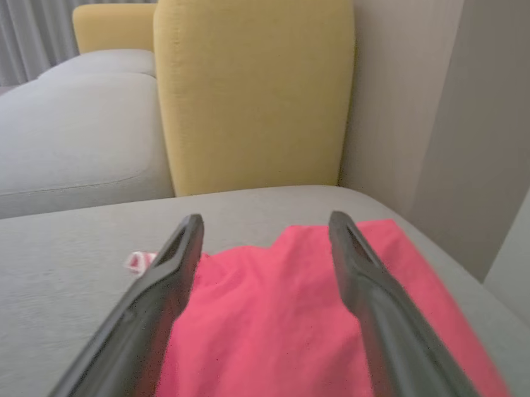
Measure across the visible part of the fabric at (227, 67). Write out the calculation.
Actual size ~ 29.9 cm
Edge pixels: (157, 73), (353, 59)
Size in pixels = sqrt((353 - 157)**2 + (73 - 59)**2) = 196 px
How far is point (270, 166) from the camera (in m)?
0.52
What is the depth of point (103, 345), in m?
0.06
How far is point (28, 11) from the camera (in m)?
2.84
